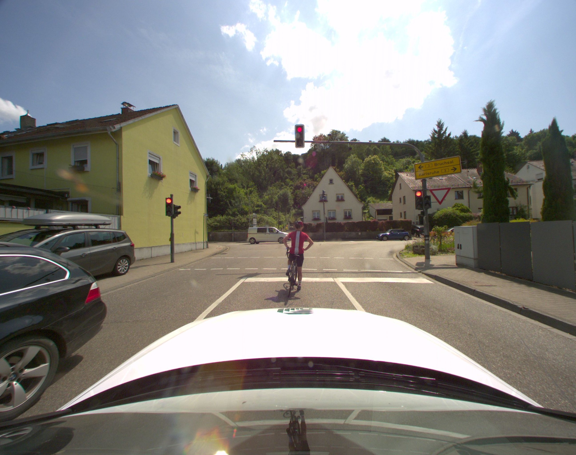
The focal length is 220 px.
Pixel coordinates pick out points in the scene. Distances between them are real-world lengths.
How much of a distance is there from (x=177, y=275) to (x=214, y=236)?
26.2m

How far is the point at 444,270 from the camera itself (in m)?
6.90

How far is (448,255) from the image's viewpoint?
10267mm

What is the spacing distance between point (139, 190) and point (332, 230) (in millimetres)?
23424

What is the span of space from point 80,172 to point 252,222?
24638 millimetres

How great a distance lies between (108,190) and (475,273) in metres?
14.9

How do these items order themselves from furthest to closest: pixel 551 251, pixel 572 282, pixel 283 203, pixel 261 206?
pixel 283 203 > pixel 261 206 > pixel 551 251 > pixel 572 282

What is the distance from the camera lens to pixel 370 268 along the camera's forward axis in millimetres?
7886

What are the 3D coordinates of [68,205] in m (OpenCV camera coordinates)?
(-11.12, -1.00, 10.71)

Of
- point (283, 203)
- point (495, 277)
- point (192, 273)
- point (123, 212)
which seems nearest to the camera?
point (495, 277)

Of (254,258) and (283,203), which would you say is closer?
(254,258)

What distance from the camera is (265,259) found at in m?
10.8

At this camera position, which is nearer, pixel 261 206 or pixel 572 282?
pixel 572 282

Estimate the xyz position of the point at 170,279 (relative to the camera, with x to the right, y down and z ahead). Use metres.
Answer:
(-3.90, 1.69, 6.93)

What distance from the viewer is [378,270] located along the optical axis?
296 inches

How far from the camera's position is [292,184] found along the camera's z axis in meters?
75.0

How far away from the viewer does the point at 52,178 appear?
1096 centimetres

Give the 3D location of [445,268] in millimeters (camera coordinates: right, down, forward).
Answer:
(5118, 1411, 7202)

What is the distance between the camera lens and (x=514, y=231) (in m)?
5.64

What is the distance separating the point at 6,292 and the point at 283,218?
4777 centimetres

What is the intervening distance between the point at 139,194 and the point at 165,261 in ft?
12.3

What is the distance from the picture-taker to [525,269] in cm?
536

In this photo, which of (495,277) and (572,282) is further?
(495,277)
